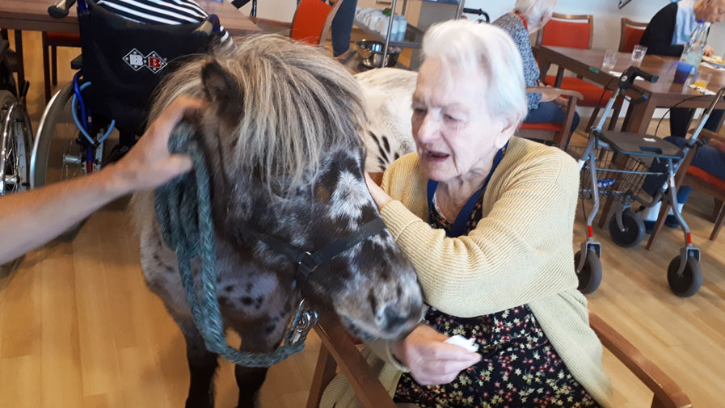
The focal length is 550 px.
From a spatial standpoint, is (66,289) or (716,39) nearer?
(66,289)

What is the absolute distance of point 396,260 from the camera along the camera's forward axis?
103 centimetres

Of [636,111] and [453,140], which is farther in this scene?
[636,111]

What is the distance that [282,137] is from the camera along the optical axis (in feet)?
3.18

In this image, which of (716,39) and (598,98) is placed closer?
(598,98)

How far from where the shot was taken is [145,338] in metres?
2.12

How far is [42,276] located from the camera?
2.34 m

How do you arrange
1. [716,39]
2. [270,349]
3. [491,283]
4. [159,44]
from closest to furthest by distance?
[491,283], [270,349], [159,44], [716,39]

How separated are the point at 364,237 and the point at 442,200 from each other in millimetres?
419

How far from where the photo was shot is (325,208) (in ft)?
3.31

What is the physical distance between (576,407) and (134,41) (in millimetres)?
2092

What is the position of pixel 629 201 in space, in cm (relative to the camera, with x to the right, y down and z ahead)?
(159, -1, 326)

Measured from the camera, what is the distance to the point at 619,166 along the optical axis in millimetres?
3340

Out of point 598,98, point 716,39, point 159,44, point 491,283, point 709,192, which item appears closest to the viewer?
point 491,283

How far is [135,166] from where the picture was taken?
0.85 m

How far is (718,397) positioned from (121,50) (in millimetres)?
2863

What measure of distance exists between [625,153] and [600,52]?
226 centimetres

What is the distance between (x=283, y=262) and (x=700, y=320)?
2.59 meters

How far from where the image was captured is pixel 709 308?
2.90 metres

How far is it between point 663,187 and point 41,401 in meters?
3.14

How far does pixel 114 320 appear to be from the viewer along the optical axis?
7.16 ft

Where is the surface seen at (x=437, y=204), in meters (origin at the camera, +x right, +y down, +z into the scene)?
(0.19, 0.00, 1.38)

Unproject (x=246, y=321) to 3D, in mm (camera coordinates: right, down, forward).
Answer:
(-286, 290, 1353)
